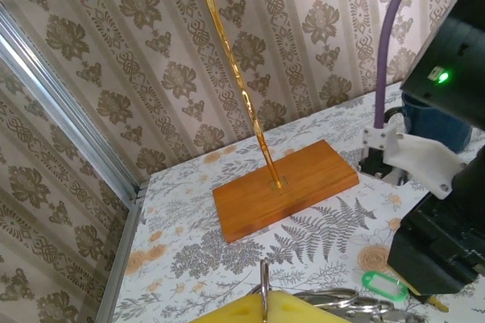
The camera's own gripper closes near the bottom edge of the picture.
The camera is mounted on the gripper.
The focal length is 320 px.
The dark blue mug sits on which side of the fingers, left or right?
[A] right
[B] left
[A] right
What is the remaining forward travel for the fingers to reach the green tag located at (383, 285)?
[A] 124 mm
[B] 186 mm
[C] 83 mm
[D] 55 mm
[B] 186 mm
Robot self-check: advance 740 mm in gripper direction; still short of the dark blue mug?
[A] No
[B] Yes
[A] No
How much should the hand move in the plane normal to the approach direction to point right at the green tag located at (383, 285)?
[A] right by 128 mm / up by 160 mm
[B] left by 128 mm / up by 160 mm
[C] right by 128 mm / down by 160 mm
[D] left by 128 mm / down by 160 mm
[C] right by 128 mm / down by 160 mm
